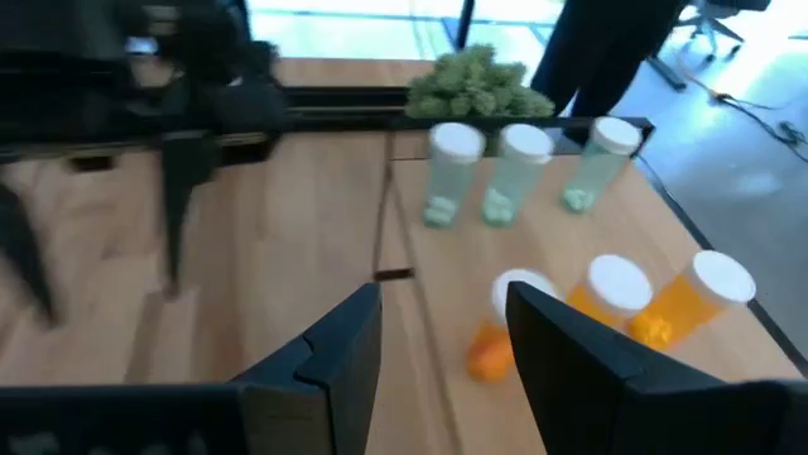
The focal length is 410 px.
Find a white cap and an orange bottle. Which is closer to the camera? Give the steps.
White cap: pixel (458, 140), depth ≈ 21.1 cm
Orange bottle: pixel (489, 355), depth ≈ 18.3 cm
Compare the depths: 18.3 < 21.1
Answer: orange bottle
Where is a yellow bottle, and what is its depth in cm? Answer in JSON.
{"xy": [612, 292], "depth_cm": 16.1}
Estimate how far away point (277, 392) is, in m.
0.041
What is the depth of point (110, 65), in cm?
17.0
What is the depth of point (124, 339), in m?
0.325
